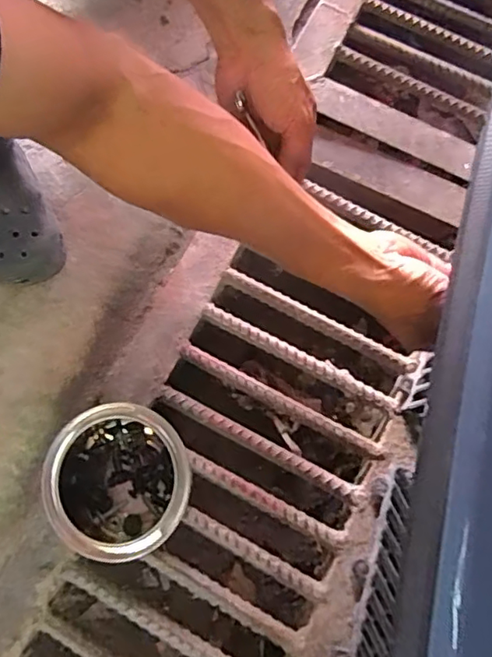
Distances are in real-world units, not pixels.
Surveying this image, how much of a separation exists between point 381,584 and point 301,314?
25.6 centimetres

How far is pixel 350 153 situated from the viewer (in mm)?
664

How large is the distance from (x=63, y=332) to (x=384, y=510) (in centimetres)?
35.4

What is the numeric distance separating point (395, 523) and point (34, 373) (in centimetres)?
37.0

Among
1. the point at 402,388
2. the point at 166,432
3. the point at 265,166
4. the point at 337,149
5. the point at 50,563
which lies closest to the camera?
the point at 265,166

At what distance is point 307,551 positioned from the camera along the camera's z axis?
26.32 inches

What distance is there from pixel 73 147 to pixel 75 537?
11.13 inches

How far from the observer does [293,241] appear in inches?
16.40

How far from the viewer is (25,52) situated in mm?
237

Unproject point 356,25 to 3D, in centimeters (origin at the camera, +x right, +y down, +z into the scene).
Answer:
(14.4, -39.7, 71.4)

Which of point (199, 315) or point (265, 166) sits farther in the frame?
point (199, 315)

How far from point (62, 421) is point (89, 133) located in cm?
33.1

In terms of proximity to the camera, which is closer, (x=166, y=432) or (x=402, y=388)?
(x=166, y=432)

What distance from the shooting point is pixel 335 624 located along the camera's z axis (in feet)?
1.82

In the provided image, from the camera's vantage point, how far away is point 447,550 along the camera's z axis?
351 millimetres

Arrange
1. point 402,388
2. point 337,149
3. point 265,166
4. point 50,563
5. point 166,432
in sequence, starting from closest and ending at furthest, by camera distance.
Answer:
point 265,166
point 166,432
point 50,563
point 402,388
point 337,149

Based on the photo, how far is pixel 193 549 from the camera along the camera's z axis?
67.4cm

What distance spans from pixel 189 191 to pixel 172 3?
1.391 feet

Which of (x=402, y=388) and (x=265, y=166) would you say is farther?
(x=402, y=388)

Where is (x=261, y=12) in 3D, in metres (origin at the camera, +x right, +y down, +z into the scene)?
(0.012, -0.249, 0.424)

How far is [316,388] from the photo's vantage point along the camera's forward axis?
70.1cm

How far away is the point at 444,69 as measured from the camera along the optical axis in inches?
28.06

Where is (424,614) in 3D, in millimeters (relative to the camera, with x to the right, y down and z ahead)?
(97, 155, 350)
